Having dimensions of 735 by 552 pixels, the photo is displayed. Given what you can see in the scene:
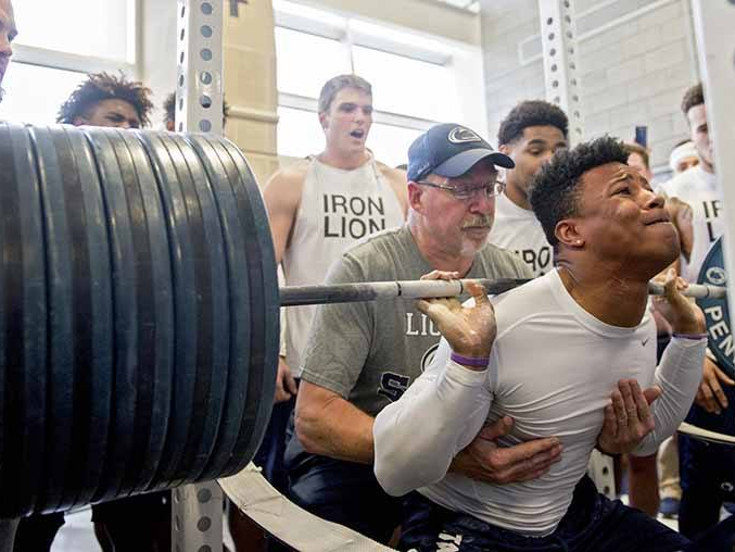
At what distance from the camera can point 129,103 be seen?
201cm

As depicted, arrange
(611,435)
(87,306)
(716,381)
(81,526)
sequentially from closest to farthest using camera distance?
1. (87,306)
2. (611,435)
3. (716,381)
4. (81,526)

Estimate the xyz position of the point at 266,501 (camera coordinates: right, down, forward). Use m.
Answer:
(-0.18, 0.41, 1.23)

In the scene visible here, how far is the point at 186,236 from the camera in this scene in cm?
82

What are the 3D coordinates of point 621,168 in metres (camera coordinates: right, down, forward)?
(0.48, -0.20, 1.27)

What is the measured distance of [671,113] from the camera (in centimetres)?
451

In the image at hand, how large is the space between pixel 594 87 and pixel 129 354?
5.04m

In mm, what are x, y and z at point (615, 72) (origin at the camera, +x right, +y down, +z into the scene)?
(1840, -1513, 4970)

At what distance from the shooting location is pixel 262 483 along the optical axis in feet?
4.29

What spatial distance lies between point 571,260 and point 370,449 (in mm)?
504

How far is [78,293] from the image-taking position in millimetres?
743

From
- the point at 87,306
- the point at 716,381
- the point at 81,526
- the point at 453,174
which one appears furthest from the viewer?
the point at 81,526

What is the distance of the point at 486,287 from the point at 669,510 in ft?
6.27

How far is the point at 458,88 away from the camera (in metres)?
6.33

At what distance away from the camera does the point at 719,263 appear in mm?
1711

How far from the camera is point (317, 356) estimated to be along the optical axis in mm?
1312

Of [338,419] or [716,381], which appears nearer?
[338,419]

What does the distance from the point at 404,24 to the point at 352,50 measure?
1.74 ft

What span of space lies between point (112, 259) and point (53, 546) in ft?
7.04

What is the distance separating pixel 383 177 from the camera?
2.26 m

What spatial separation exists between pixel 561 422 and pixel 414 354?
339 millimetres

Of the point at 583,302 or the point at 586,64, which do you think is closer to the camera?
the point at 583,302

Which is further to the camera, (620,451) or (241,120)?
(241,120)
